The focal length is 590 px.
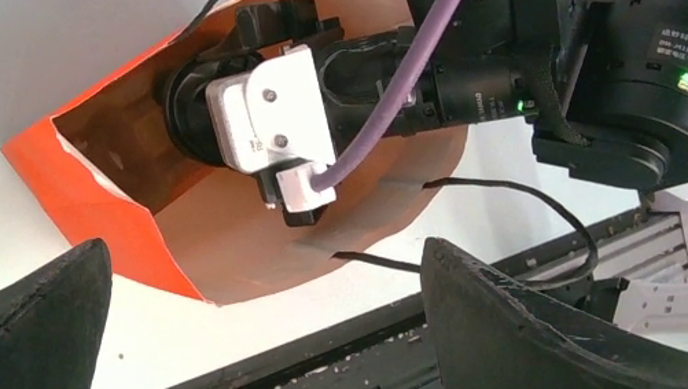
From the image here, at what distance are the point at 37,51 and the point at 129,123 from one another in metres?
0.095

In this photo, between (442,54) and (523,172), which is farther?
(523,172)

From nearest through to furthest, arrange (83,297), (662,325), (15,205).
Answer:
(83,297) → (15,205) → (662,325)

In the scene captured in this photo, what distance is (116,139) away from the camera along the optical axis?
47.5 centimetres

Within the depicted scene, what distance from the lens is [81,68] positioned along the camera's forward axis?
1.564 feet

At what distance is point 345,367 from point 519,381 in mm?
523

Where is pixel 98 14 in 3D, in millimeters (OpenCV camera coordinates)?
(-214, -157, 487)

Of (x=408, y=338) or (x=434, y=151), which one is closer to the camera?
(x=434, y=151)

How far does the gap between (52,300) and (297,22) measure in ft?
0.860

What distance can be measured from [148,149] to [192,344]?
0.177 metres

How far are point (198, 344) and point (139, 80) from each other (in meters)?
0.238

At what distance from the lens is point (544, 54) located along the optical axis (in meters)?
0.265

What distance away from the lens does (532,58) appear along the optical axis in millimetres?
268

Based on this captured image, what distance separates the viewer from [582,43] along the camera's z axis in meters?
0.292

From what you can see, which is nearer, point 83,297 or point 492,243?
point 83,297

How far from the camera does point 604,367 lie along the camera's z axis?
7.4 cm

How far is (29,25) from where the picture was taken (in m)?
0.456

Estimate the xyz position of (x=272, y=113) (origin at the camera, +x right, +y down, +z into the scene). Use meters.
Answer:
(-0.031, -0.035, 0.249)

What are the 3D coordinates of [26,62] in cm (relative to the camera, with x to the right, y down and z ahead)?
(-26.1, -10.8, 45.3)

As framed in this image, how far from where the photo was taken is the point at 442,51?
0.291 metres

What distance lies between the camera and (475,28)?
10.47 inches

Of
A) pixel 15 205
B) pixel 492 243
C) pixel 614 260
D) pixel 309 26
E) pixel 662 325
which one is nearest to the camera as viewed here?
pixel 309 26

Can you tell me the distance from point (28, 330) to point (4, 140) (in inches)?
16.41
